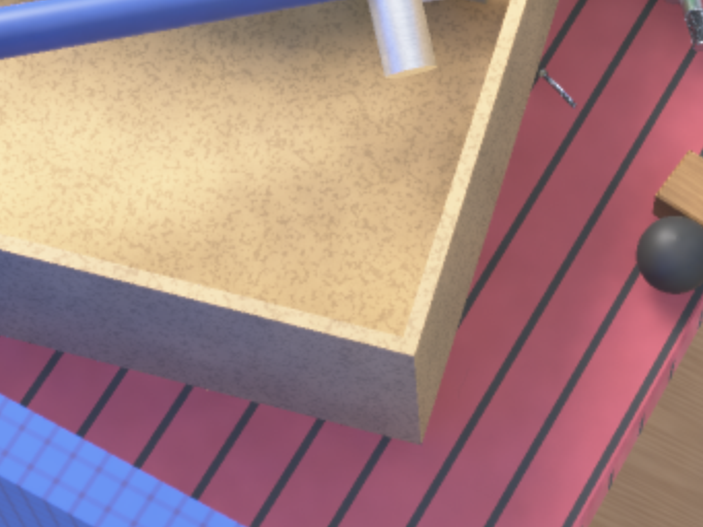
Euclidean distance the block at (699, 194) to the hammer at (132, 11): 1.0 feet
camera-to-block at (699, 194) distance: 4.0 feet
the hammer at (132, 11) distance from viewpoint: 3.8 feet
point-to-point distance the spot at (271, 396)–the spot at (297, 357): 0.2 feet
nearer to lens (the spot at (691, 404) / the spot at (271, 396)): The spot at (271, 396)
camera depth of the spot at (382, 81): 4.2 feet
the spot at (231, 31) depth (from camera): 4.3 feet
